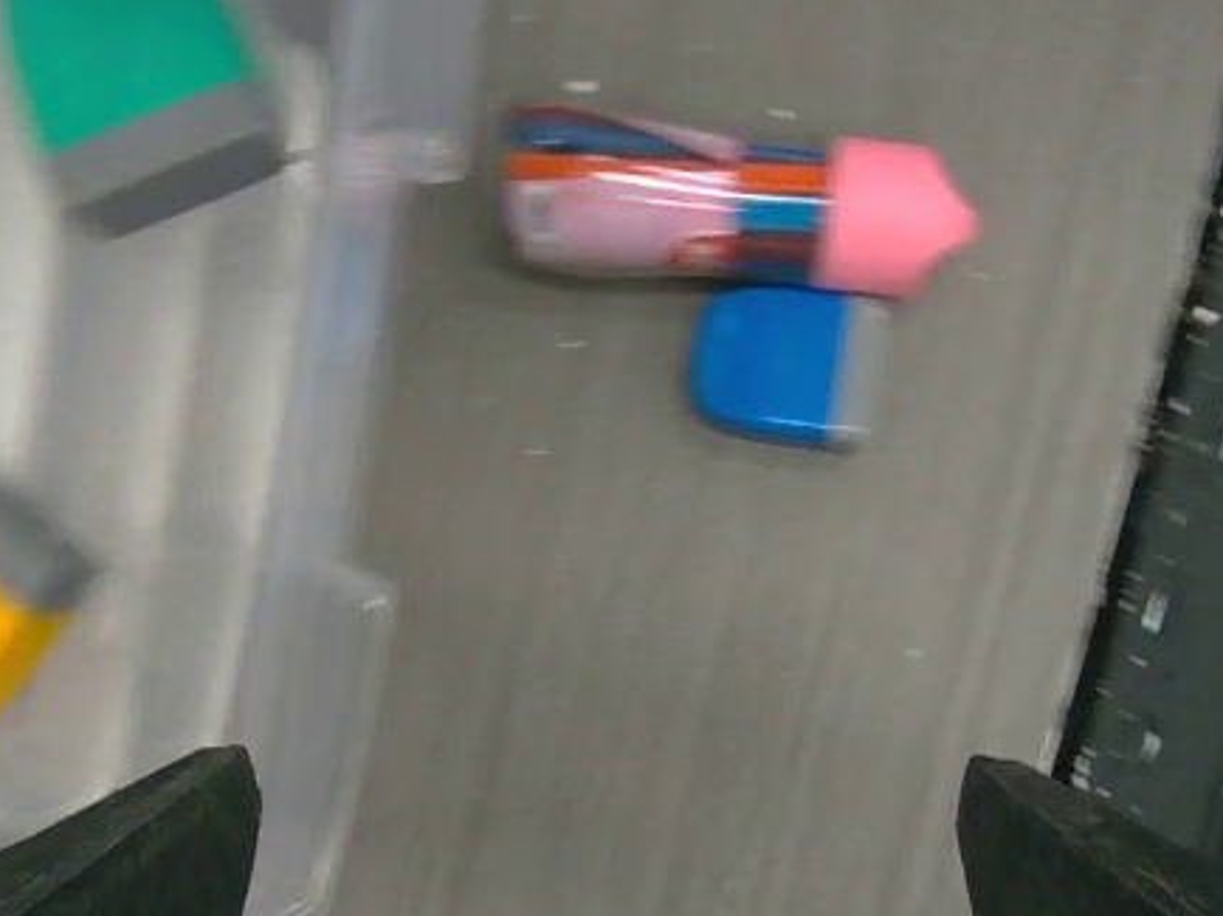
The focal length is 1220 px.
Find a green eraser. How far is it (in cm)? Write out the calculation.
Pixel: (136, 66)
Edges: (30, 106), (241, 27)
Size in pixels = sqrt((241 - 30)^2 + (106 - 27)^2) = 225 px
True size: about 4.2 cm
Depth = focal length * true size / size in pixels = 1220 * 4.2 / 225 = 22.8 cm
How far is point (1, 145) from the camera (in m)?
0.247
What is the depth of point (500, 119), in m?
0.381
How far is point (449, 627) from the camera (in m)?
0.383
